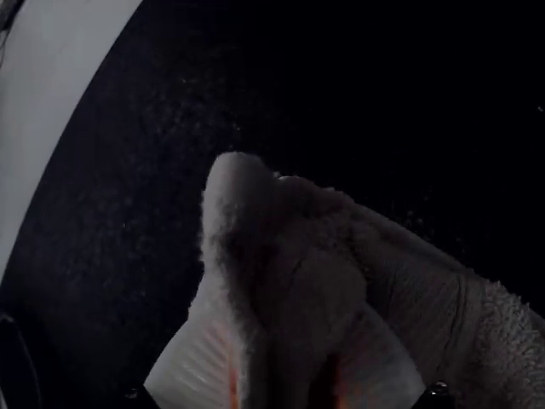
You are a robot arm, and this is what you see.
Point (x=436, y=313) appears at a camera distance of 13.2 cm.
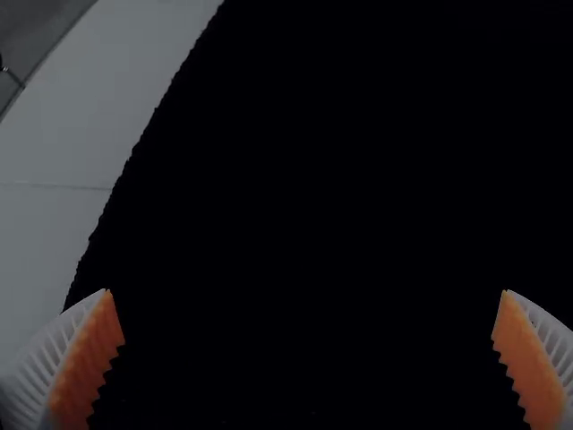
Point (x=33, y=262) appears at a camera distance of 28.7 cm.
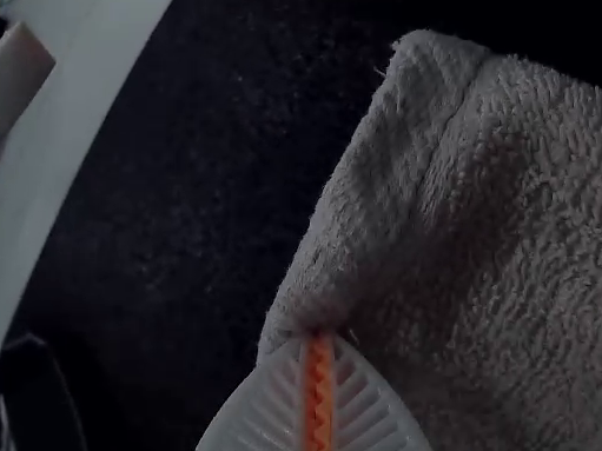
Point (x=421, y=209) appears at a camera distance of 14.5 cm.
